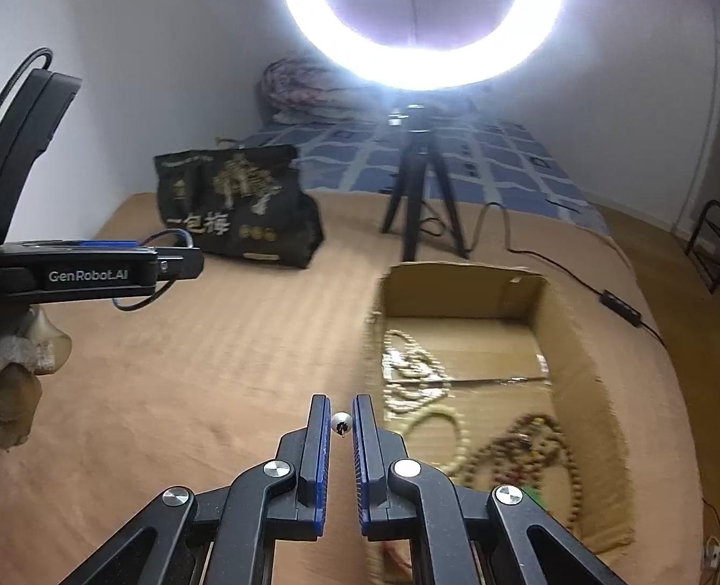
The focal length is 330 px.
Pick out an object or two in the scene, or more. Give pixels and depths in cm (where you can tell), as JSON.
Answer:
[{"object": "ring light", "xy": [421, 17]}, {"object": "open cardboard box", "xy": [576, 349], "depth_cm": 23.2}, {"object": "black tripod", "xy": [419, 199], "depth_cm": 33.3}]

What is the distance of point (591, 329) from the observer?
1.037 ft

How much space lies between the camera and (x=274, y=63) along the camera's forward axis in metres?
0.87

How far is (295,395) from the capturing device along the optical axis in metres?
0.27

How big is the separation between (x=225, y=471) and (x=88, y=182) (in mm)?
621

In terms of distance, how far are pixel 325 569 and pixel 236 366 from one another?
0.20m

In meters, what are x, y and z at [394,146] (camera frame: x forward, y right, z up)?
(0.810, 0.095, 0.387)

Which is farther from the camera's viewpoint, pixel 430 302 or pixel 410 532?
pixel 430 302

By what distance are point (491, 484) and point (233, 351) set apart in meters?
0.26

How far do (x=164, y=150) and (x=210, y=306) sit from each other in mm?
577

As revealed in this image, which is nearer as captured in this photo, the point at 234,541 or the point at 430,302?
the point at 234,541

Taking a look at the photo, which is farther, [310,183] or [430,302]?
[310,183]

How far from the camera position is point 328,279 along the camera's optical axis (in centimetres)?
38.1

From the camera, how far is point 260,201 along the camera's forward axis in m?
0.36

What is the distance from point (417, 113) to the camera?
0.971 ft

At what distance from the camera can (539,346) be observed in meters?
0.29

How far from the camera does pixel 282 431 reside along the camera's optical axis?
0.24 m

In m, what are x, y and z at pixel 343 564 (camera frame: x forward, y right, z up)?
(0.162, -0.008, -0.178)
